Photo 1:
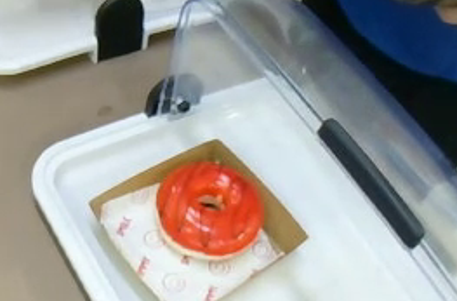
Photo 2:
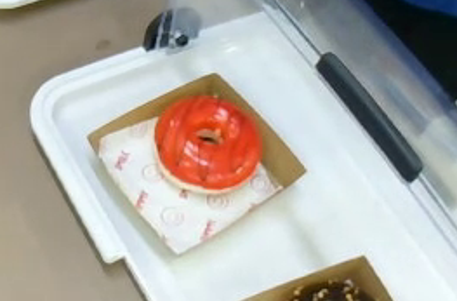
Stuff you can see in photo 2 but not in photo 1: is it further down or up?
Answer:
down
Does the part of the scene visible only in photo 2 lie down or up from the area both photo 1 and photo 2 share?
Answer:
down
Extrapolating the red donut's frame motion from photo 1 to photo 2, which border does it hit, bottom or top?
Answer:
top
